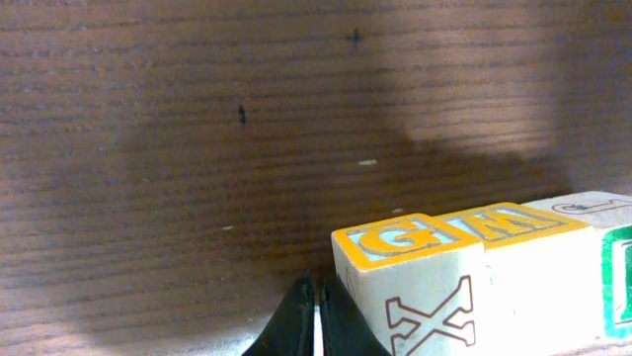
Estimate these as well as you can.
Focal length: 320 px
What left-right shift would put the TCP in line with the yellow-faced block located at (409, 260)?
0.021 m right, more or less.
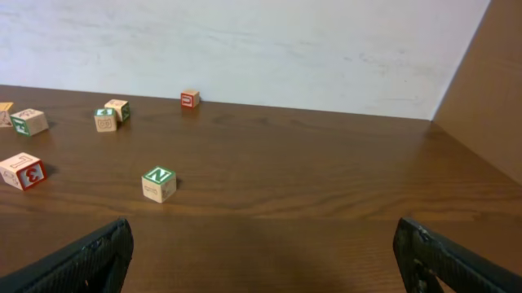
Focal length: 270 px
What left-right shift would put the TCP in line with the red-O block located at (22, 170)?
0.276 m left, more or less.
